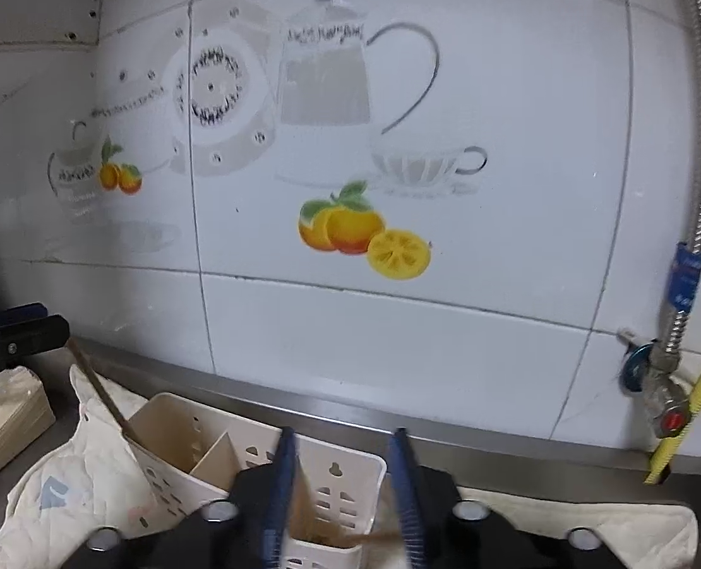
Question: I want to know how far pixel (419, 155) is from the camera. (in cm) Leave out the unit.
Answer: 25.0

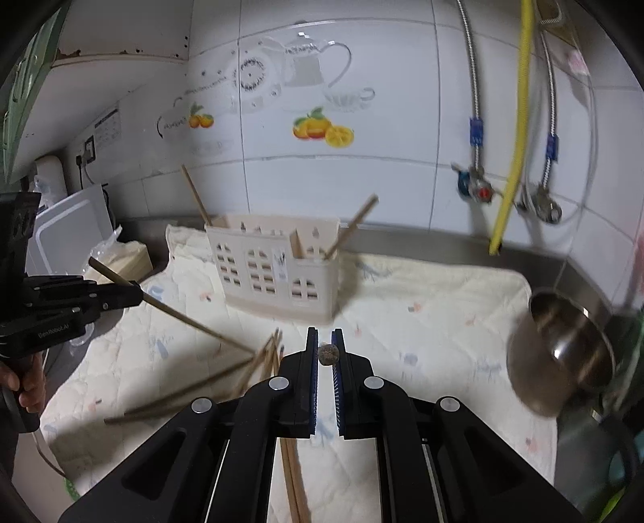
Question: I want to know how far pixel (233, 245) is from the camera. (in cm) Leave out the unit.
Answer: 32.4

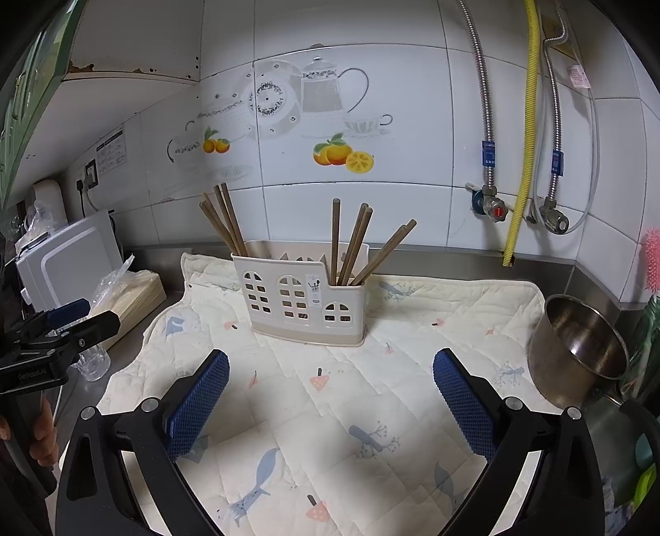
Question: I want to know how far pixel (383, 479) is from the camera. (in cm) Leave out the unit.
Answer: 19.3

